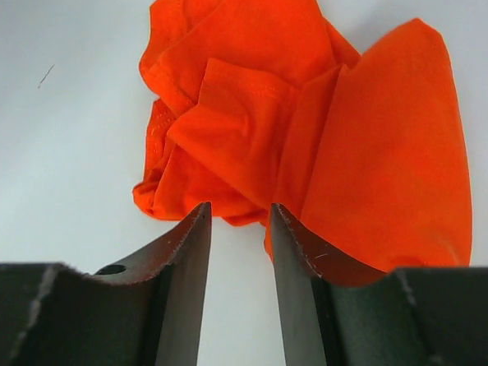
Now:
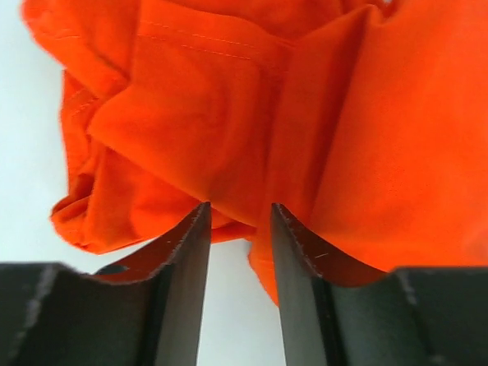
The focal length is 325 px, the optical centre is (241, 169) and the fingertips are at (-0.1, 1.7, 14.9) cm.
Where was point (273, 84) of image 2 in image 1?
[284, 114]
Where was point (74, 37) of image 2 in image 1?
[167, 78]
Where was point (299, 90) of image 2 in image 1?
[300, 119]
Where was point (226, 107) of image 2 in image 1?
[254, 126]
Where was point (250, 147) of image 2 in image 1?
[267, 153]
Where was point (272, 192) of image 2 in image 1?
[281, 184]
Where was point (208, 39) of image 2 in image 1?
[246, 84]
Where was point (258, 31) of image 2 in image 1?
[277, 80]
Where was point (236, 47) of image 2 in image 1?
[263, 89]
